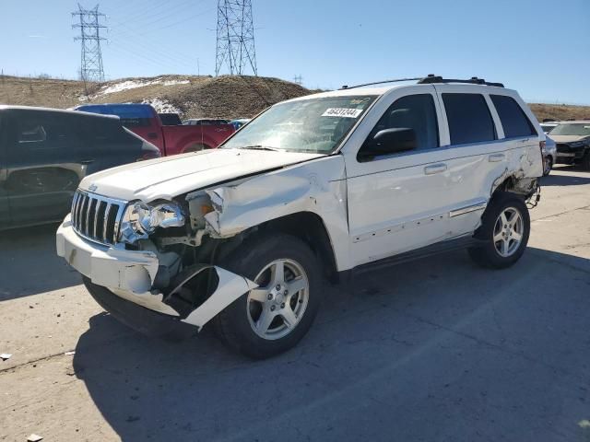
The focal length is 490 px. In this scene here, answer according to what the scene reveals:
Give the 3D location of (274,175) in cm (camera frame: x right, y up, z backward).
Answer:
(-14, 31, -337)

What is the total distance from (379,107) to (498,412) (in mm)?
2482

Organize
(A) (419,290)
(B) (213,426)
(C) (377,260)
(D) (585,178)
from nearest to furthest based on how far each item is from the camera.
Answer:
(B) (213,426) → (C) (377,260) → (A) (419,290) → (D) (585,178)

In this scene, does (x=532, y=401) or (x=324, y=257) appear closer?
(x=532, y=401)

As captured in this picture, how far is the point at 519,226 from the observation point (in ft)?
18.3

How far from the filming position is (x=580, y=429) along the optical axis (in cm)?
276

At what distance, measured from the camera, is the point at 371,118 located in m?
4.05

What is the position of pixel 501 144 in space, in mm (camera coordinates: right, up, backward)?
(2218, 825, -5262)

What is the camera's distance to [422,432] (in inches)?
108

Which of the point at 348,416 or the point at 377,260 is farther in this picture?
the point at 377,260

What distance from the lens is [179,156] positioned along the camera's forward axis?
4.44m

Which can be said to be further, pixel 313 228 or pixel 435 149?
pixel 435 149

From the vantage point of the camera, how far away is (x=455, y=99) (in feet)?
16.2

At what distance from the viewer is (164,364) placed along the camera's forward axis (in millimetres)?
3480

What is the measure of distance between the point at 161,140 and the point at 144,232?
914 centimetres

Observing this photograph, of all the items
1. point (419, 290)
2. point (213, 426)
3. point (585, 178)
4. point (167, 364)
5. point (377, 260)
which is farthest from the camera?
point (585, 178)

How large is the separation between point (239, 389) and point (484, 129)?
12.2ft

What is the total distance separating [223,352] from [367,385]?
1090 millimetres

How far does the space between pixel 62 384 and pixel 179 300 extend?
1.01m

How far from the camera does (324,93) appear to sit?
4758 millimetres

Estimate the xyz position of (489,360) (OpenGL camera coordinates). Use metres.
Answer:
(1.39, -1.00, -3.53)

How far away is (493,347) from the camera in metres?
3.72

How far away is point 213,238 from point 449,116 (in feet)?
9.27
